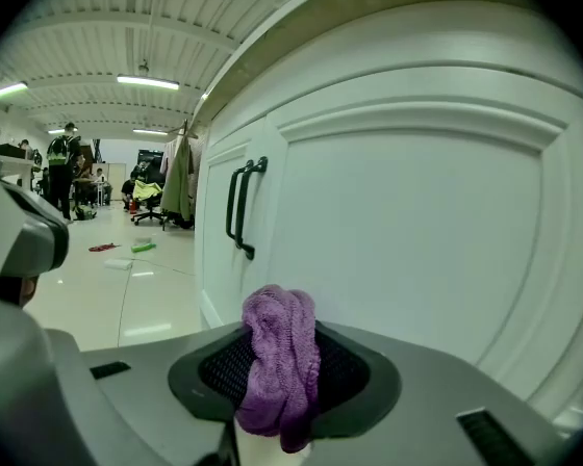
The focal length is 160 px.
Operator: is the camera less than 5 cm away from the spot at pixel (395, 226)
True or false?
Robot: false
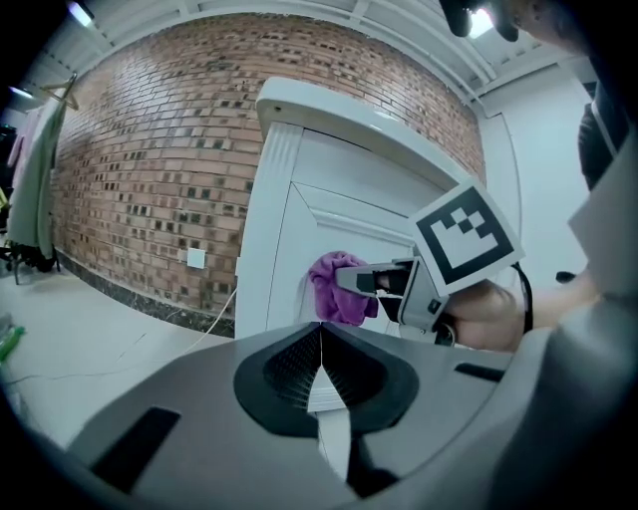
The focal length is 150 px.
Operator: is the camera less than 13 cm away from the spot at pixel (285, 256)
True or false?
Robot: false
